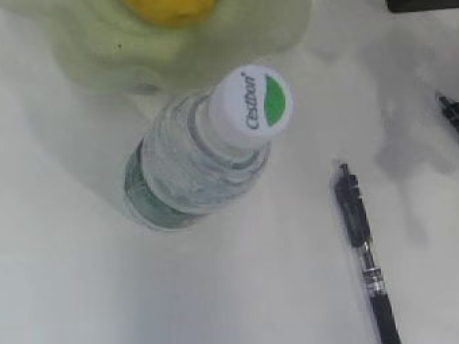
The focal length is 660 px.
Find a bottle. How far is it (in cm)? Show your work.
Pixel: (201, 156)
Opposite edges: (182, 99), (238, 195)
Apparent size = √((238 - 182)² + (195 - 99)²) = 111 px
Real size ≈ 5.4 cm
Depth = focal length × real size / apparent size = 660 × 5.4 / 111 = 32.1 cm
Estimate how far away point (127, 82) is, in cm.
44.0
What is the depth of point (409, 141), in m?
0.482
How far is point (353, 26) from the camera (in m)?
0.485
